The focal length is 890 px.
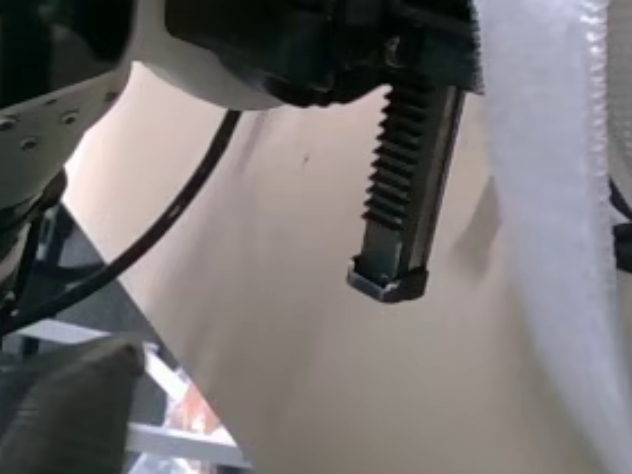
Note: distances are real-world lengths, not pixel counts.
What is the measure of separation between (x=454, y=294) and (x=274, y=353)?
0.242 feet

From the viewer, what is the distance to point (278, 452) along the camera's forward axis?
0.748ft

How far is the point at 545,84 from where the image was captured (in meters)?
0.081

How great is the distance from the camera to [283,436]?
0.229 meters

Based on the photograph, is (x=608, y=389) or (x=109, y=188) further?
(x=109, y=188)

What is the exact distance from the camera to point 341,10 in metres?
0.123

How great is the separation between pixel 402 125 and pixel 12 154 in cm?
11.5

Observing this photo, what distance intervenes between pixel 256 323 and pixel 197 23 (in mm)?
138

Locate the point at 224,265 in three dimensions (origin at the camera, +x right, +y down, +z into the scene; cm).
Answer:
(-2.8, 0.9, 28.1)

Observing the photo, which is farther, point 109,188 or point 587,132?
point 109,188

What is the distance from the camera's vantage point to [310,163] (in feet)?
0.823

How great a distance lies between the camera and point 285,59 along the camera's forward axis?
125mm

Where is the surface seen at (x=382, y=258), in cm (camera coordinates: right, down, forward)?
(1.2, 0.4, 16.4)

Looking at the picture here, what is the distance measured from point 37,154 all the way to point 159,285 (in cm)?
9.9

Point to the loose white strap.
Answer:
(556, 240)

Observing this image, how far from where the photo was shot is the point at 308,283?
0.775 ft

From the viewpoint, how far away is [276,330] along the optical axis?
9.61 inches
